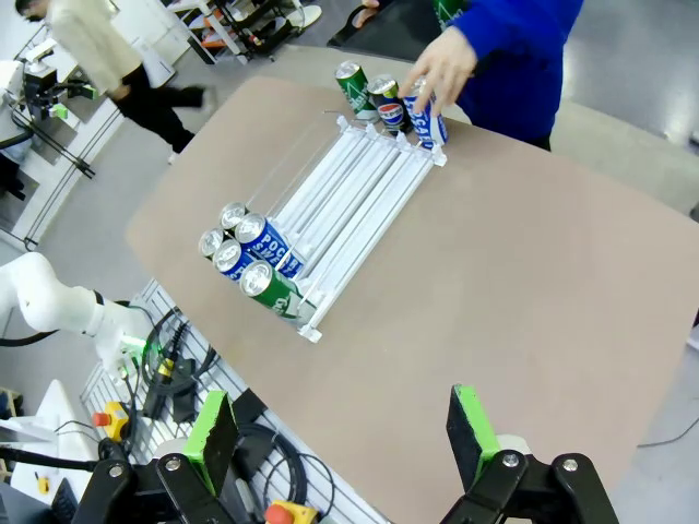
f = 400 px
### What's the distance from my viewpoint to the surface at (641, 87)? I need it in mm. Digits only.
1480

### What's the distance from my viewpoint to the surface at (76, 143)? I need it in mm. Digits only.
3384

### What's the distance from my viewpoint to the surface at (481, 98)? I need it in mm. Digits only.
830

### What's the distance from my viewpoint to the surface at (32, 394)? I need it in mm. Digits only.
2434

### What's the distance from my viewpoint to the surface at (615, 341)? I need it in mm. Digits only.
435

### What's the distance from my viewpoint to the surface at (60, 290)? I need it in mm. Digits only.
692

